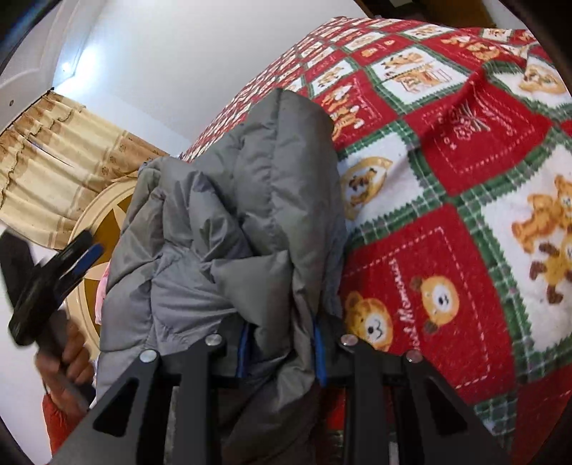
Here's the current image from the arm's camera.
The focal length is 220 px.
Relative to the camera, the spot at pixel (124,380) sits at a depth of 4.8 centimeters.
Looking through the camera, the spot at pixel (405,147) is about 11.6 centimeters away.
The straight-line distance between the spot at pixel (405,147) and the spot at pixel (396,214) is 5.1 centimeters.
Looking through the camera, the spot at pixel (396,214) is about 10.5 centimeters away.
